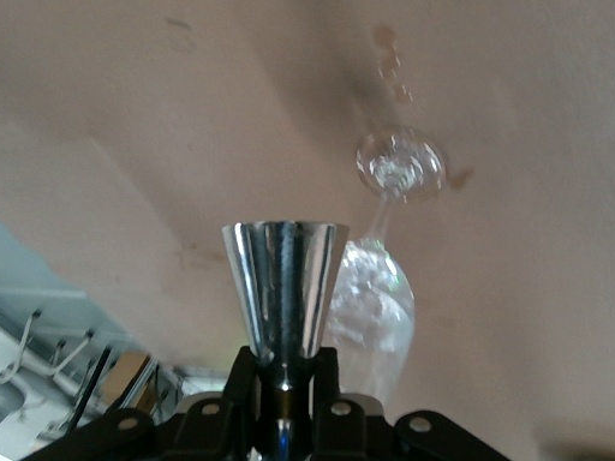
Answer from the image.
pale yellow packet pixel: no pale yellow packet in this image
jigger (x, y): (284, 282)
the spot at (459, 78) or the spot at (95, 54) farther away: spot at (95, 54)
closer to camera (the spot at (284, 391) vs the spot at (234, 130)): spot at (284, 391)
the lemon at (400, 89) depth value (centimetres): lemon not found
